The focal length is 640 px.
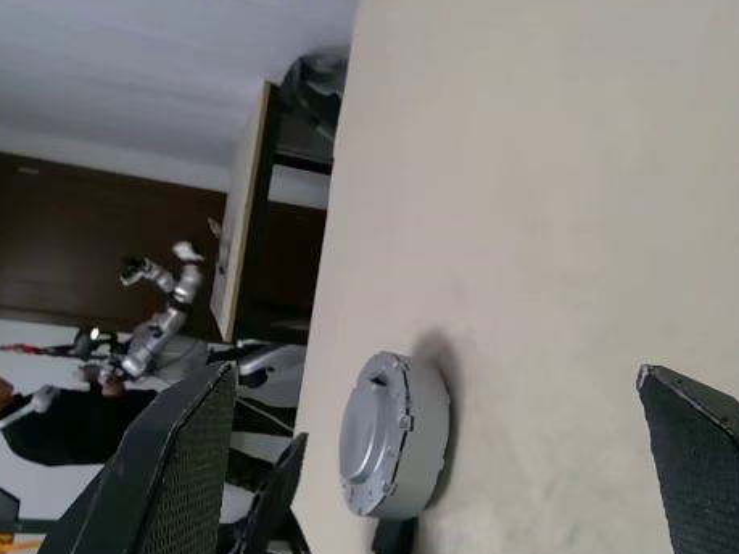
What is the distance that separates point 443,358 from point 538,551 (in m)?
0.145

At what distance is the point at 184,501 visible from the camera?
78 millimetres

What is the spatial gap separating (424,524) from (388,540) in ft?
0.076

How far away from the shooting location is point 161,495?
0.232ft

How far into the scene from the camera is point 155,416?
0.081m

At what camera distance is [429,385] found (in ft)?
1.162

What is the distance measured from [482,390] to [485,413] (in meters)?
0.012

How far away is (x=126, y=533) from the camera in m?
0.065

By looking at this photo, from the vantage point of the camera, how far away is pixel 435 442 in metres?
0.344

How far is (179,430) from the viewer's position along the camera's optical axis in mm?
79

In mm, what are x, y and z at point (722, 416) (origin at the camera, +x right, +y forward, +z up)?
(45, 81, -18)

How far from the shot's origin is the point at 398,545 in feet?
1.205

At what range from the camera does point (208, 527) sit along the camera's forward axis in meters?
0.088

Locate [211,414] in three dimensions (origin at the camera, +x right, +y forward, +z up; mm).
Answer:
(-23, 91, -20)

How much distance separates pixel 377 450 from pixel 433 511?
0.163 ft

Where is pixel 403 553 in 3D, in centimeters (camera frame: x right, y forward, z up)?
(2.0, 37.0, -16.3)
